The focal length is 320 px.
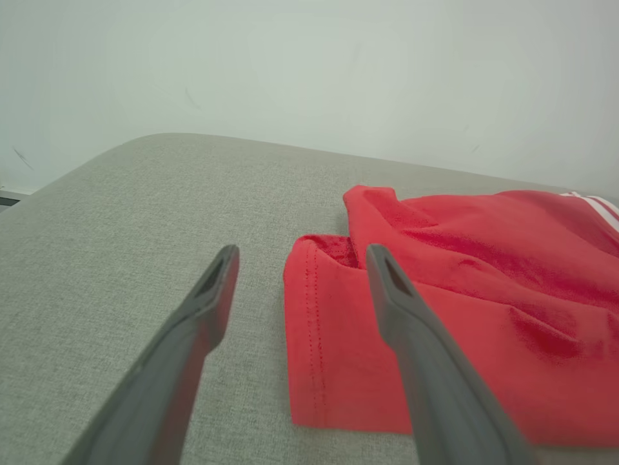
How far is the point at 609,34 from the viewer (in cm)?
51.6

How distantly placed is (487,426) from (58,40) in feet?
2.750

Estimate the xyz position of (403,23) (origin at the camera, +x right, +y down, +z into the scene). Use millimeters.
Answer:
(158, -351, 534)

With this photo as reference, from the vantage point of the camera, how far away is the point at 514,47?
53.8 cm

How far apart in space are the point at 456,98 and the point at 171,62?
1.760 feet

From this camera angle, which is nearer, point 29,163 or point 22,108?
point 22,108

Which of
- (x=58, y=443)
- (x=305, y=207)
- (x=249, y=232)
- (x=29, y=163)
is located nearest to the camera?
(x=58, y=443)

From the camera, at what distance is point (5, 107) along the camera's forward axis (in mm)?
642

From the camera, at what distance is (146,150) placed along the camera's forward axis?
1.402ft

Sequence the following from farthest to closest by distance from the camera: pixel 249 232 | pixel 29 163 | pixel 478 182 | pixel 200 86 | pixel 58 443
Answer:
pixel 29 163, pixel 200 86, pixel 478 182, pixel 249 232, pixel 58 443

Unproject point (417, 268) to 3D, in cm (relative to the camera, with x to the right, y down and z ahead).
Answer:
(7.4, 2.5, 21.7)

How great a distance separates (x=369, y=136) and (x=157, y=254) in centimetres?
49.9

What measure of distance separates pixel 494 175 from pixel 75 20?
86.6cm

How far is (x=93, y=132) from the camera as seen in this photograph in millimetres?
659

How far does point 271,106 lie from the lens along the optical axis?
24.12 inches

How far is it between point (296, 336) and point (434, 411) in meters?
0.106

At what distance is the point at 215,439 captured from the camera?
6.09 inches

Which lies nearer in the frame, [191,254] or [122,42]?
[191,254]

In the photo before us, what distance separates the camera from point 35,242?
24.5cm

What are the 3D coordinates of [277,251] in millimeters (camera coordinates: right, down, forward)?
(-26, 16, 255)

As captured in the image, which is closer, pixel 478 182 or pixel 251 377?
pixel 251 377

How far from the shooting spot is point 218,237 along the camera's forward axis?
26.2cm

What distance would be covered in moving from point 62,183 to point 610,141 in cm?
90.4
